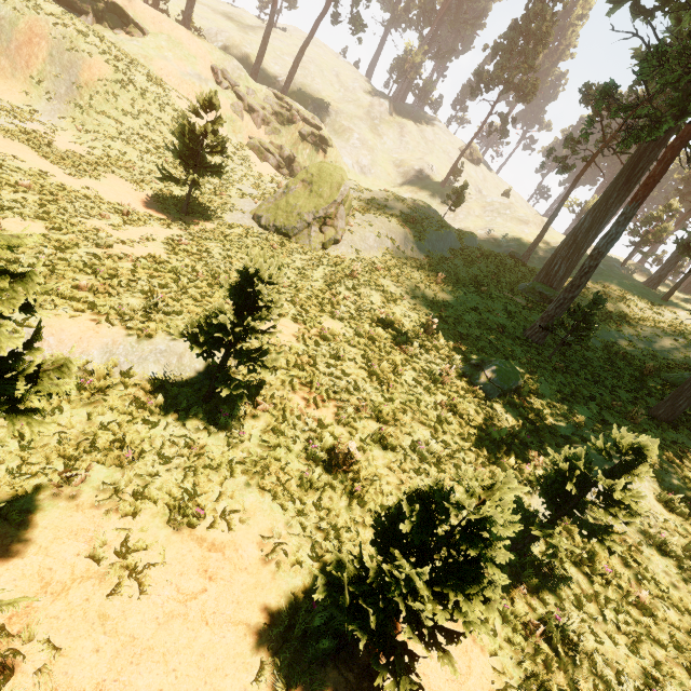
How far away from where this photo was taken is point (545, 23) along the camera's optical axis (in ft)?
131

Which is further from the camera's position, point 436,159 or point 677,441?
point 436,159

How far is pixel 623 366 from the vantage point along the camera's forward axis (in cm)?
1895

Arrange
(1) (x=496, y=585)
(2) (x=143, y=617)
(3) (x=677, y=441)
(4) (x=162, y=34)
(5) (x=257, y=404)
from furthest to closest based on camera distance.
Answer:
1. (4) (x=162, y=34)
2. (3) (x=677, y=441)
3. (5) (x=257, y=404)
4. (2) (x=143, y=617)
5. (1) (x=496, y=585)

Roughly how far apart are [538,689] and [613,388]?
14.1 m

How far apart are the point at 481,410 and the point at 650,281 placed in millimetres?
35804

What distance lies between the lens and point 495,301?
20016mm

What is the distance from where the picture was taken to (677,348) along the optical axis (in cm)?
2225

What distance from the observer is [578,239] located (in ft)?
77.7

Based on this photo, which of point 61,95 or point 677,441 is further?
point 61,95

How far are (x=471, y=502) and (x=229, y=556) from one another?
403 centimetres

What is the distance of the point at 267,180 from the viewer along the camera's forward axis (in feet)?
91.1

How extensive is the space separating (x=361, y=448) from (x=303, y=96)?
61.0m

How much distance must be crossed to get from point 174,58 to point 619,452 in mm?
45085

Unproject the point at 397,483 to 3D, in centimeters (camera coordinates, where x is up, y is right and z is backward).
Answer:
(-306, 116, -768)

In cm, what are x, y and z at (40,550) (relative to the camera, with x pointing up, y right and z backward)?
(-273, -407, -461)

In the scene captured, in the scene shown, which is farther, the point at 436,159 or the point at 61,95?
the point at 436,159

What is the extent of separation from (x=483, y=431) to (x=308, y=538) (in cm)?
629

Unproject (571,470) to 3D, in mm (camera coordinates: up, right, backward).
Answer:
(-2387, 4330, -6613)

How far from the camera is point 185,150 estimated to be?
60.6ft

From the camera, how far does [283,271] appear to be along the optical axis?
6.43 metres

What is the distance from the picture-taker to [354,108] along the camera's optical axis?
58.9m

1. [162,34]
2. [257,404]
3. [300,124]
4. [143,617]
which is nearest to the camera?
[143,617]
